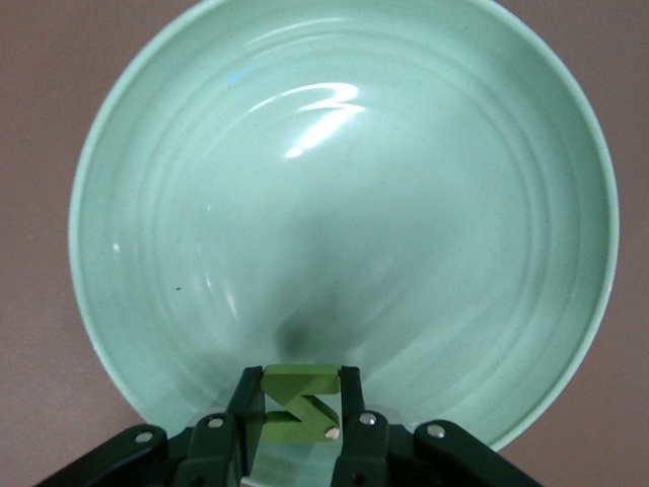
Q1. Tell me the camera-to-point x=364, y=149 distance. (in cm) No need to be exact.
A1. Approximately 15 cm.

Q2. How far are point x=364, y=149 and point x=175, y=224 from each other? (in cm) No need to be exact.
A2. Approximately 8 cm.

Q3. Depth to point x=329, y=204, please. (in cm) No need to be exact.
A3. Approximately 16 cm.

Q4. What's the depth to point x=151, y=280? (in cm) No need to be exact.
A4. Approximately 16 cm.

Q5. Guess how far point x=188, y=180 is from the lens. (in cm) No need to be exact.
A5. Approximately 15 cm.

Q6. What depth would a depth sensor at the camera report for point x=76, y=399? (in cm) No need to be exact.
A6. Approximately 18 cm.

